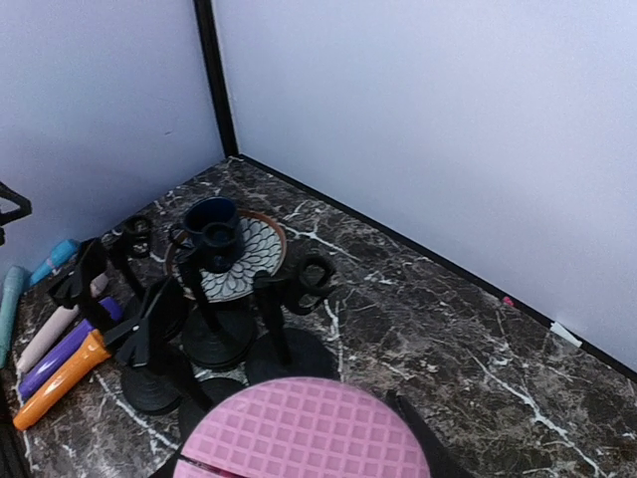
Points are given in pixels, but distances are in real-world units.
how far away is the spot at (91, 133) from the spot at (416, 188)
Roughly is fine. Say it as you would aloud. Twenty-five inches.
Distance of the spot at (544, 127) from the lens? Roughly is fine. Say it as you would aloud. Thirteen inches.
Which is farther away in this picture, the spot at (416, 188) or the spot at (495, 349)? The spot at (416, 188).
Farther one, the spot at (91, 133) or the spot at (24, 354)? The spot at (91, 133).
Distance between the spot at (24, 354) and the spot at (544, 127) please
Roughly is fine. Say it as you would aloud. Thirty-two inches.
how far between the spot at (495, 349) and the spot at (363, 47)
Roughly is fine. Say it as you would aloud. Nineteen inches.
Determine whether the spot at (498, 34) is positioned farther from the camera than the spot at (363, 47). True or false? False.
